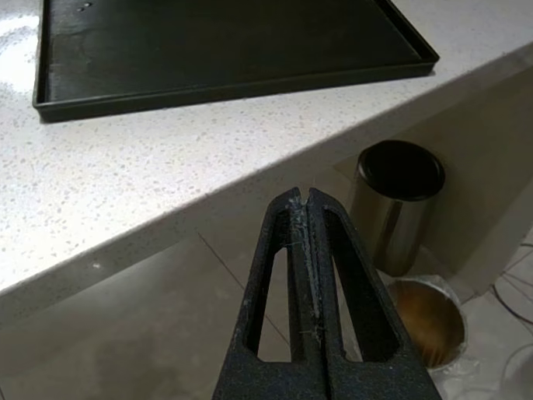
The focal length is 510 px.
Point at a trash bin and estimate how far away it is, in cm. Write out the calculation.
Location: (396, 187)
Edges: (351, 190), (427, 219)
Apparent size = √((427 − 351)² + (219 − 190)²) = 81 px
Physical size ≈ 19.1 cm
Distance = focal length × physical size / apparent size = 510 × 19.1 / 81 = 120.3 cm
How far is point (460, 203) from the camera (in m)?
1.256
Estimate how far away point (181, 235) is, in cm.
36.7
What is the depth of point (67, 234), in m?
0.330
